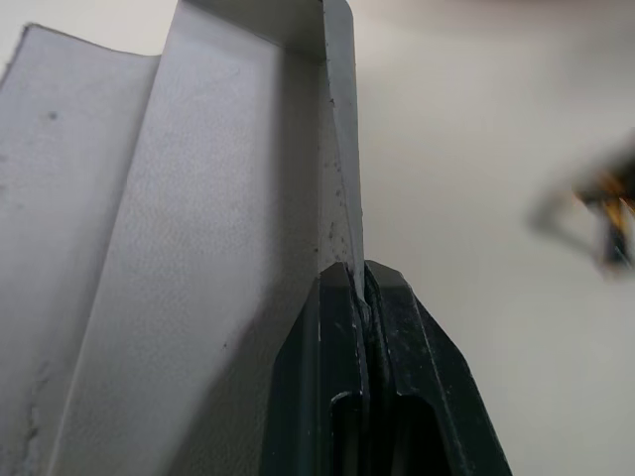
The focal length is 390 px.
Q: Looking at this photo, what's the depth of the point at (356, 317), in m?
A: It's roughly 0.069 m from the lens.
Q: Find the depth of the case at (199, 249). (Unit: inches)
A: About 3.9 in.
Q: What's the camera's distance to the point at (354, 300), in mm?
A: 73 mm or so.
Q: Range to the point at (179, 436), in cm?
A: 7.8 cm.
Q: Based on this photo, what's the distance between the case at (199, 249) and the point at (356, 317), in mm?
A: It comes to 48 mm.
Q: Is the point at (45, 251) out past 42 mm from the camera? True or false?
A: true
